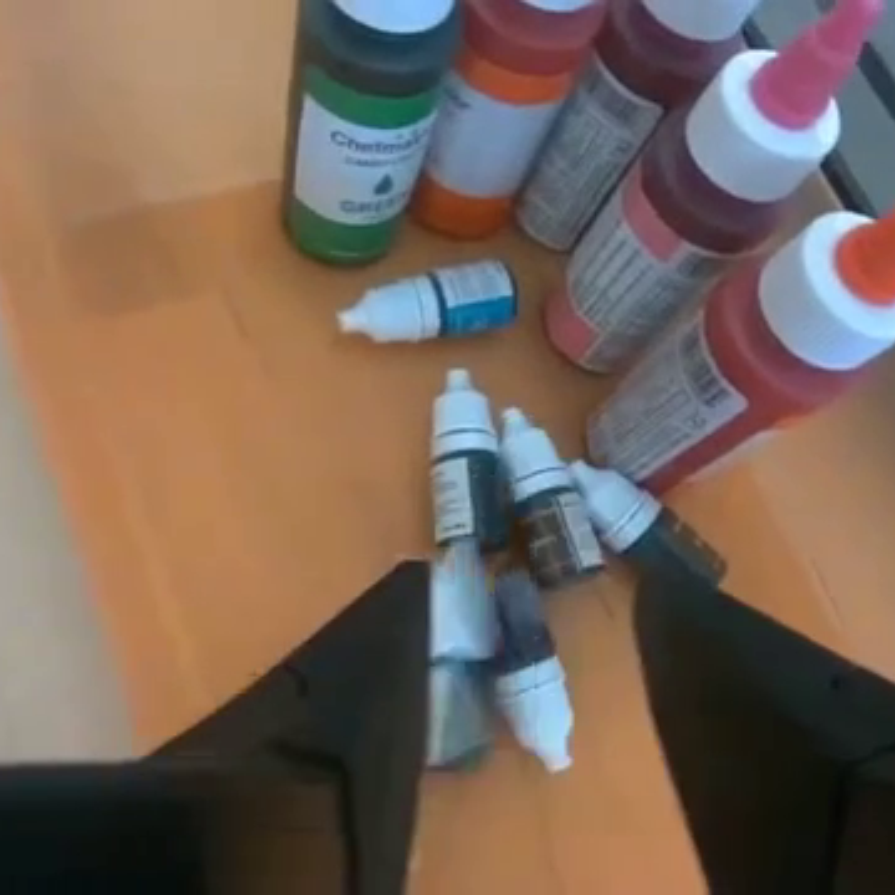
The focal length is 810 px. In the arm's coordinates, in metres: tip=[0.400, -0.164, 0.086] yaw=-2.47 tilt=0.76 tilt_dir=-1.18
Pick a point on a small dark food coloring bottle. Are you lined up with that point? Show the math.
Small dark food coloring bottle: at (550, 513)
Where the gripper would land if it went straight down: (398, 669)
Error right in the picture: about 0.034 m
Error up in the picture: about 0.037 m
Picture right, in the arm's axes = (cos(yaw), sin(yaw)) = (cos(-2.47), sin(-2.47)) = (-0.783, -0.622)
Picture up, in the arm's axes = (-sin(yaw), cos(yaw)) = (0.622, -0.783)
Move = error right * picture right + error up * picture up = 0.034 * (-0.783, -0.622) + 0.037 * (0.622, -0.783) = (-0.004, -0.050) m
Target = tip + move = (0.400, -0.164) + (-0.004, -0.050) = (0.396, -0.214) m
Length of the move = sqrt((-0.004)^2 + (-0.050)^2) = 0.050 m
Lined up (within 0.02 m)? 0.050 >= 0.02, so no
